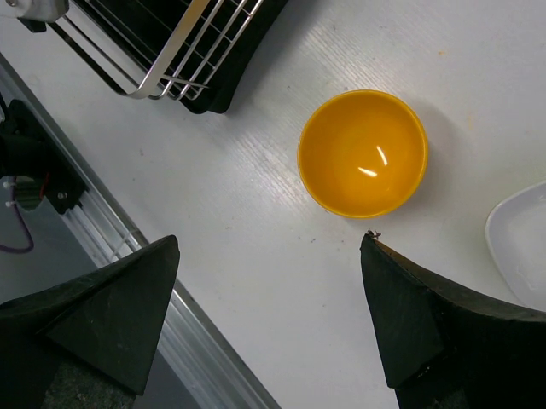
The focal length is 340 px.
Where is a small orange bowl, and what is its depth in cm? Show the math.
Location: (363, 151)
Edge pixels: (298, 154), (427, 154)
Span in pixels = 427 − 298 = 129 px
Actual span ≈ 11.1 cm
Depth = focal length × actual span / span in pixels = 340 × 11.1 / 129 = 29.3 cm
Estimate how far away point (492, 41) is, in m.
0.293
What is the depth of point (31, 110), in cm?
52.5
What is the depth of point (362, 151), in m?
0.325
